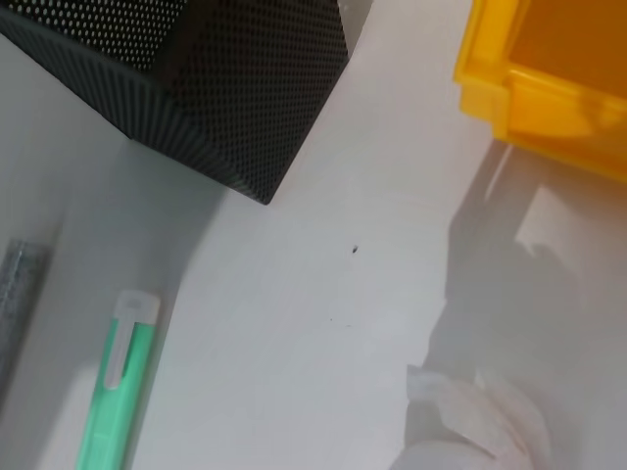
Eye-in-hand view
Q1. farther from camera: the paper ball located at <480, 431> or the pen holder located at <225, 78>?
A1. The paper ball sits farther back.

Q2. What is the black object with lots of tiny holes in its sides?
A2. A mesh pen holder

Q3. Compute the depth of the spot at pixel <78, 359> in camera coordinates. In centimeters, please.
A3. I'd estimate 23.3 cm.

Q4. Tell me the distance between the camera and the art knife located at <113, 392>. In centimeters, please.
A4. Roughly 21.7 cm.

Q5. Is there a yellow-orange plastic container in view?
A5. Yes, there is one at the top right.

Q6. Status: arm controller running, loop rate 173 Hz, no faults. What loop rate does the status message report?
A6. 173 Hz

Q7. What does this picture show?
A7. A pale tabletop seen from above with a black mesh holder, a yellow-orange plastic bin, a green item with a pale end, a dark grey object at the left edge and something white and crumpled.

